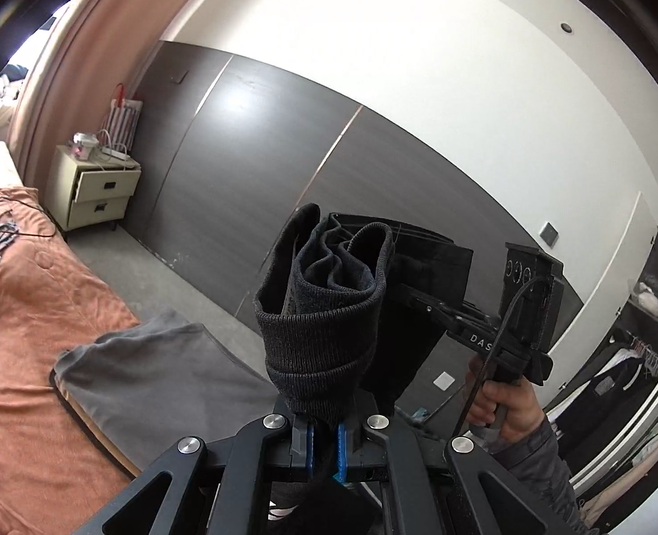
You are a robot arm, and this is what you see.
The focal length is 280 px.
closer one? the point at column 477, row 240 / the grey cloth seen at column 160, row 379 grey cloth seen at column 160, row 379
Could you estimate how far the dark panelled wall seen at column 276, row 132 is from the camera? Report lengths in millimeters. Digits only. 1085
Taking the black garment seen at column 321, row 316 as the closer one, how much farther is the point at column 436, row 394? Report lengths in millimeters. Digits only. 1157
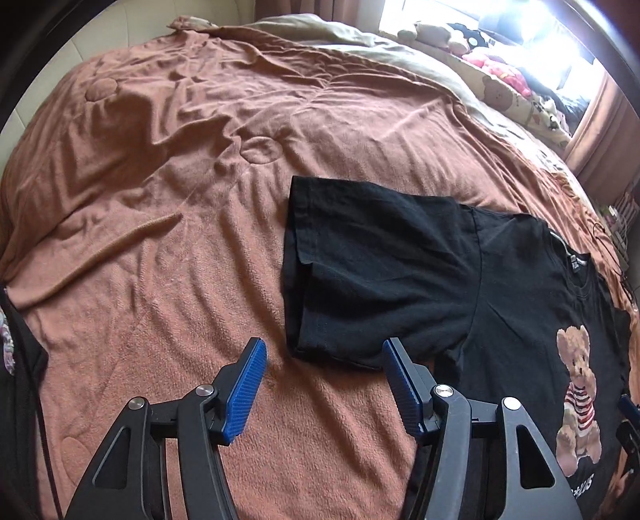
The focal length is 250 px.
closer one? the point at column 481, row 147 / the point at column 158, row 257 point at column 158, row 257
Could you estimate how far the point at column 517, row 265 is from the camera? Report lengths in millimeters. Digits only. 232
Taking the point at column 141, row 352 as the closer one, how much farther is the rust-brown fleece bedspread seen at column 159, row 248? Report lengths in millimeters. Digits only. 46
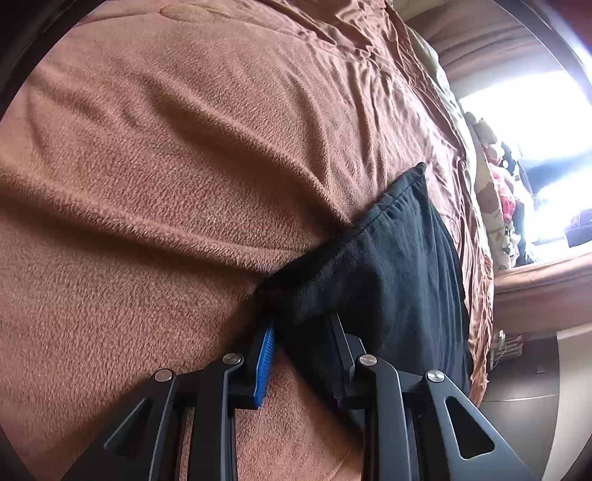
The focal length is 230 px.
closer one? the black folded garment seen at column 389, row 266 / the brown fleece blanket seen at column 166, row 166 brown fleece blanket
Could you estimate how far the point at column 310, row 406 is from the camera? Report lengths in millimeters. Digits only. 107
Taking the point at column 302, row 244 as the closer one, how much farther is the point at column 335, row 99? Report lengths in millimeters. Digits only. 71
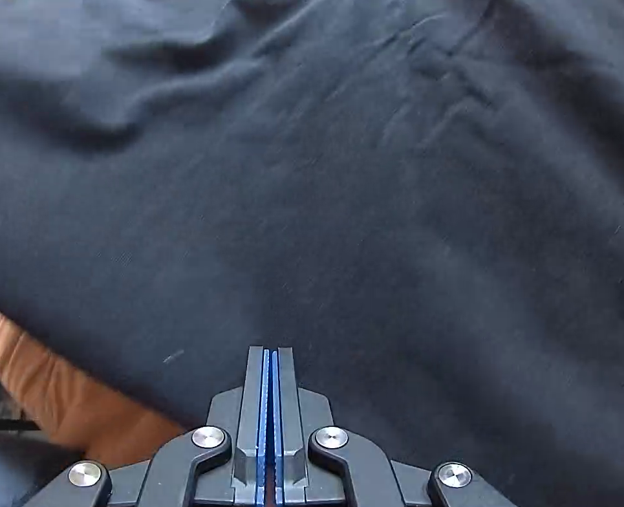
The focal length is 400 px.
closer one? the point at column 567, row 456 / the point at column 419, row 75 point at column 567, row 456
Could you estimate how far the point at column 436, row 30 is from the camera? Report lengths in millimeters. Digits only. 189
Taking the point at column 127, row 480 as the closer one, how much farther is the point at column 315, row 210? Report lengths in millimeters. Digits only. 108
